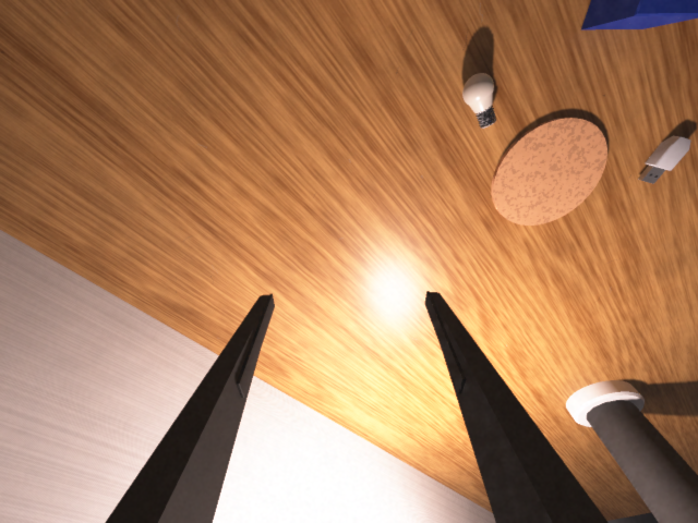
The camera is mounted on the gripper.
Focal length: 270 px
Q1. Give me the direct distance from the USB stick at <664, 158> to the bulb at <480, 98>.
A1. 163 millimetres.

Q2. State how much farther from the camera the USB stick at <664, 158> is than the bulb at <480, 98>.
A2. 28 millimetres.

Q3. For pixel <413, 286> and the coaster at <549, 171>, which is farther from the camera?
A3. Pixel <413, 286>.

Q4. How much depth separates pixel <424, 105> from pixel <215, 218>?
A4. 49 millimetres.

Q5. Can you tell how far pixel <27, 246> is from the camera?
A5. 265 millimetres.

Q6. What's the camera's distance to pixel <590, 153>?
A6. 214 millimetres.

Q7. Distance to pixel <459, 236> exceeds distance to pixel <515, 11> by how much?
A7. 87 millimetres.

